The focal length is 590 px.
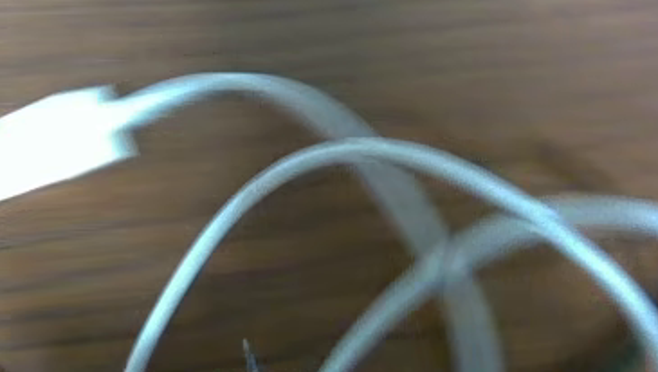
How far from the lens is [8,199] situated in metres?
0.10

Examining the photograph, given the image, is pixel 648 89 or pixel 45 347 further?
pixel 648 89

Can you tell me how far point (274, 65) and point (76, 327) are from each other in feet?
0.22

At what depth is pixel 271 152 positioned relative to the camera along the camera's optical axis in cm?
11.8

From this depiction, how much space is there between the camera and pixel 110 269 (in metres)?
0.10

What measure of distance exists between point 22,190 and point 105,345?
3.3 centimetres

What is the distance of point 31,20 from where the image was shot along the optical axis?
0.11 m

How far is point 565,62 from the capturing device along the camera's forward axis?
5.74 inches

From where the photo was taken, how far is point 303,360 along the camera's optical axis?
0.11 meters

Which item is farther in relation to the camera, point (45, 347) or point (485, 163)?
point (485, 163)

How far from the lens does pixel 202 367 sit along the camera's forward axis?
3.96 inches

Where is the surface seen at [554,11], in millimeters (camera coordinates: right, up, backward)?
(52, 41, -150)

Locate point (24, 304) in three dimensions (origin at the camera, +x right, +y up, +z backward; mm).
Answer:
(-54, -21, -96)

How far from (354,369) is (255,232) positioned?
3.1cm

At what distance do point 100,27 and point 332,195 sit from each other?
59 mm

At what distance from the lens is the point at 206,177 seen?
11.3 centimetres

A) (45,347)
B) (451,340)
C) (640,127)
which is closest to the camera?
(45,347)

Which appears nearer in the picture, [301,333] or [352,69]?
[301,333]

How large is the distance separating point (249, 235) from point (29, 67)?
0.06 m

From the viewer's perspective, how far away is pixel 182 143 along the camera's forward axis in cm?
11.4

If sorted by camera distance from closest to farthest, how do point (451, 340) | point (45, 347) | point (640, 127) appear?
point (45, 347), point (451, 340), point (640, 127)

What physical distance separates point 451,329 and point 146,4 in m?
0.09

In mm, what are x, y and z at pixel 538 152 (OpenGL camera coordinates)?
(44, 7, -135)
